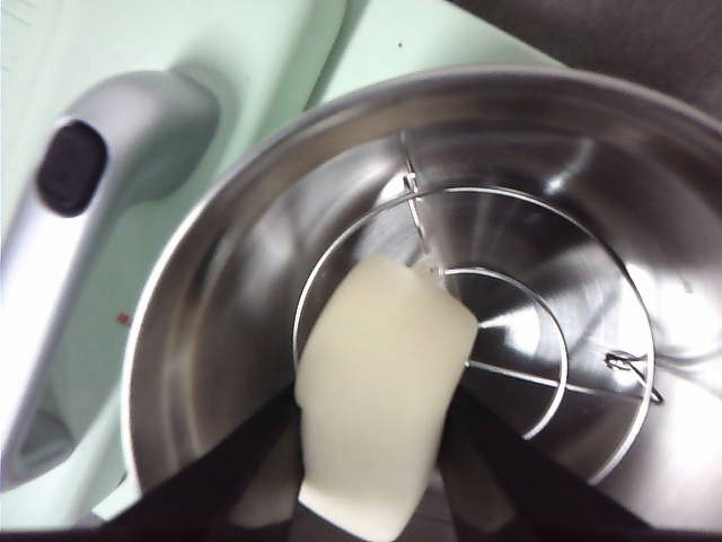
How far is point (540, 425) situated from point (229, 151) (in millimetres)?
134

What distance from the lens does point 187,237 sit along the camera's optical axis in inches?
3.92

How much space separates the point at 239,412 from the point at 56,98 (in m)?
0.111

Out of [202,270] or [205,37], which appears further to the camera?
[205,37]

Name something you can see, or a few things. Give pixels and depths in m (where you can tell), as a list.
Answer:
- wire rack (516, 376)
- smooth bun (384, 394): 0.113 m

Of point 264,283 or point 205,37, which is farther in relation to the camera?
point 264,283

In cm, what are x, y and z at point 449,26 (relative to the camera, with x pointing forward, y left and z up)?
(16.6, -2.6, 7.9)

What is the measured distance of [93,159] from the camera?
4.79 inches

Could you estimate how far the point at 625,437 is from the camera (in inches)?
6.87

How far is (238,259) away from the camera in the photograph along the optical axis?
0.158 m

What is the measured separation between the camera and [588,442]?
0.570ft

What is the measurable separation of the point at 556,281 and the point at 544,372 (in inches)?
1.18

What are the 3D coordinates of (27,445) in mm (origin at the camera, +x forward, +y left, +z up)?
(164, 110, -57)

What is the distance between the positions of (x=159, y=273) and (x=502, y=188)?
0.102 m

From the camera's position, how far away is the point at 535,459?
8.3cm

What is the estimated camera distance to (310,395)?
113 millimetres

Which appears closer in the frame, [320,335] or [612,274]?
[320,335]

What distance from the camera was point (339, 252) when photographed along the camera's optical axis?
0.171 meters
